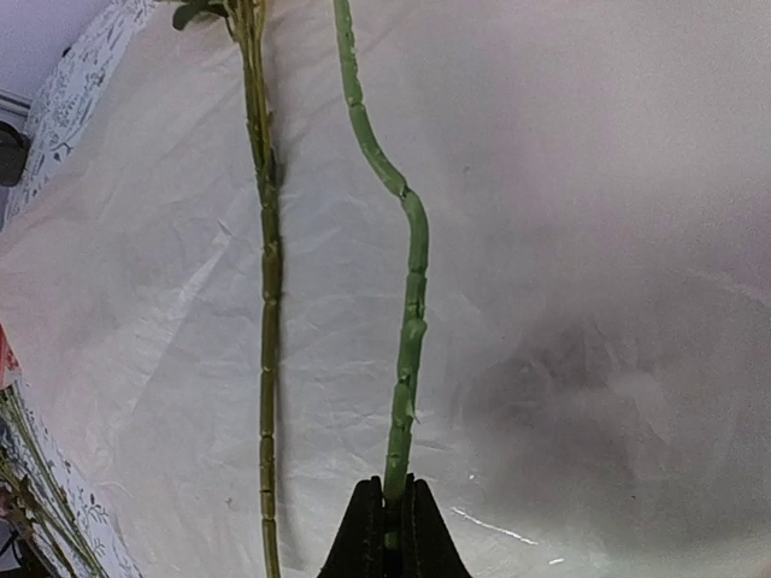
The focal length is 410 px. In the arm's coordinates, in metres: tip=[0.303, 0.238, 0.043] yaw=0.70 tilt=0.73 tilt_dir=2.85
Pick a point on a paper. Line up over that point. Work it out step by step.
Paper: at (580, 143)
Where the gripper would land: (393, 497)
Gap right in the picture: about 0.053 m
Gap up in the picture: about 0.098 m
Picture right, in the arm's axes = (cos(yaw), sin(yaw)) = (cos(0.70), sin(0.70)) = (0.765, 0.644)
Picture up, in the arm's axes = (-sin(yaw), cos(yaw)) = (-0.644, 0.765)
Move = gap right * picture right + gap up * picture up = 0.053 * (0.765, 0.644) + 0.098 * (-0.644, 0.765) = (-0.023, 0.109) m
Target = tip + move = (0.303, 0.238) + (-0.023, 0.109) = (0.280, 0.347) m
Length of the move = sqrt((-0.023)^2 + 0.109^2) = 0.111 m
Lined up before the move (within 0.02 m)? 0.111 >= 0.02, so no
